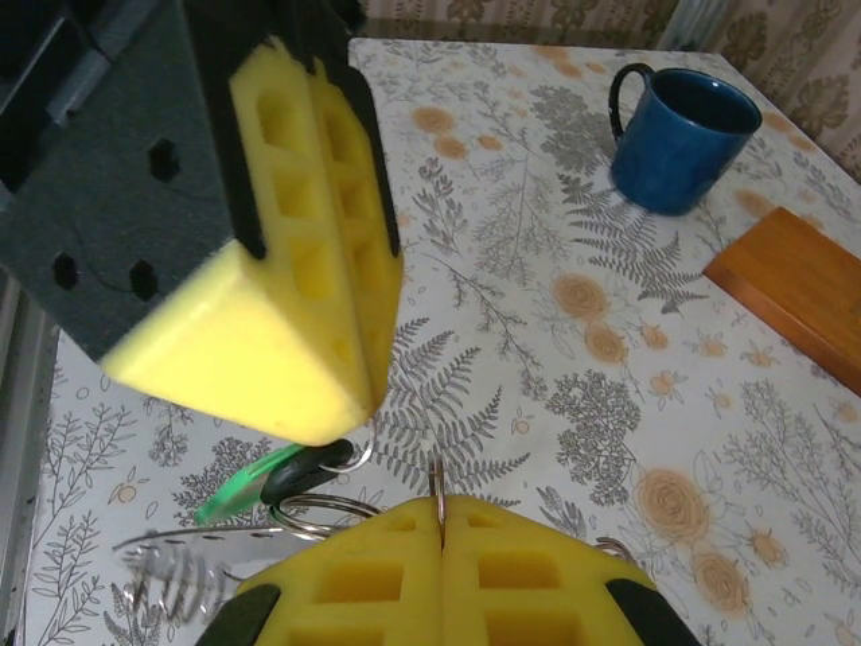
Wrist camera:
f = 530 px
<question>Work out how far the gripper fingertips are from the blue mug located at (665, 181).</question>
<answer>397 mm</answer>
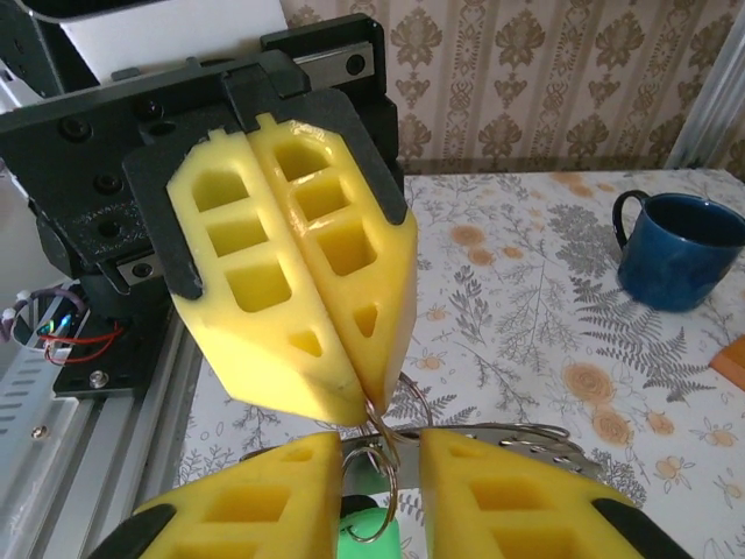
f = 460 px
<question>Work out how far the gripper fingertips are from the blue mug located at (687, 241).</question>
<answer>398 mm</answer>
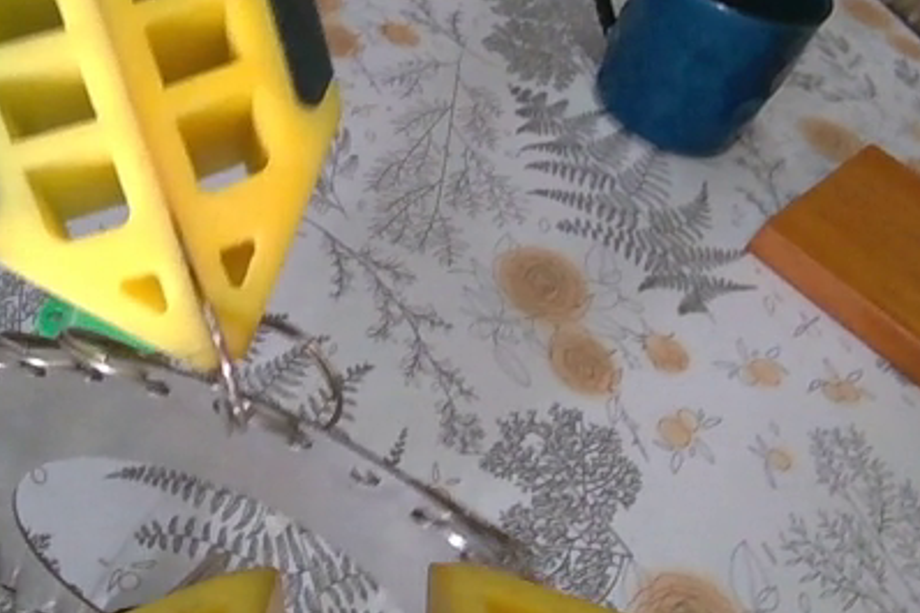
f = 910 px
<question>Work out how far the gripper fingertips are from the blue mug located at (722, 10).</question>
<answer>376 mm</answer>
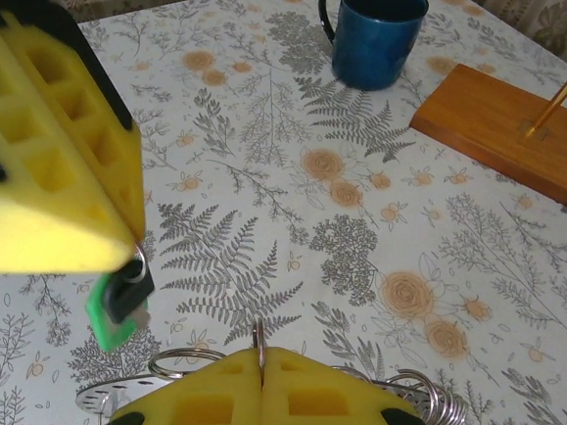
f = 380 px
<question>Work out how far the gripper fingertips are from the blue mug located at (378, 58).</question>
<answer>395 mm</answer>
